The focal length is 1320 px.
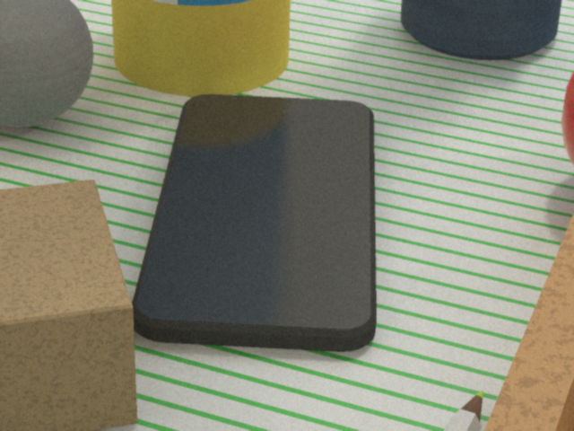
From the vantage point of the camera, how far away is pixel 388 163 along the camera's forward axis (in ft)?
1.643

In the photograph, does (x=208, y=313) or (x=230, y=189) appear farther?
(x=230, y=189)

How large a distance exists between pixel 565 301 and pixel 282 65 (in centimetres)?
28.7

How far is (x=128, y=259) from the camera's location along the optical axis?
44.0 cm

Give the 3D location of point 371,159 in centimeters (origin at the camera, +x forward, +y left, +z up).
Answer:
(48.7, -3.1, 2.1)

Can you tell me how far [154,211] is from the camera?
1.532ft

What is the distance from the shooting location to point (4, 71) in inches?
18.98

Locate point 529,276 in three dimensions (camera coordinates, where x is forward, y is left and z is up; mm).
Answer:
(439, -81, -20)

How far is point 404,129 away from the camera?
1.721 ft

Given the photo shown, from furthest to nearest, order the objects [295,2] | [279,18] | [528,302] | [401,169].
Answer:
[295,2] > [279,18] > [401,169] > [528,302]

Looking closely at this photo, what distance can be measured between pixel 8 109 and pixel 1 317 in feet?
0.546

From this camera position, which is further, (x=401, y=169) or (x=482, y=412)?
(x=401, y=169)

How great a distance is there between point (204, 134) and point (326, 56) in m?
0.103

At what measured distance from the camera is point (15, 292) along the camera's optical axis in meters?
0.352

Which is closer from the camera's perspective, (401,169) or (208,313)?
(208,313)

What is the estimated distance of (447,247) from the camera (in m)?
0.452

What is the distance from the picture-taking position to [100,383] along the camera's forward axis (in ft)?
1.177

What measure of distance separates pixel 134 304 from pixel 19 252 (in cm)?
5.0

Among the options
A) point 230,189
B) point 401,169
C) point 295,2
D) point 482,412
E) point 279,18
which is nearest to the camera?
point 482,412

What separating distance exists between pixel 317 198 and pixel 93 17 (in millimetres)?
199

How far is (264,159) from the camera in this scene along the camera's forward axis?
48.4 centimetres

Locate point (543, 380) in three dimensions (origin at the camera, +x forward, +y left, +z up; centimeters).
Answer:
(27.2, -5.3, -3.4)
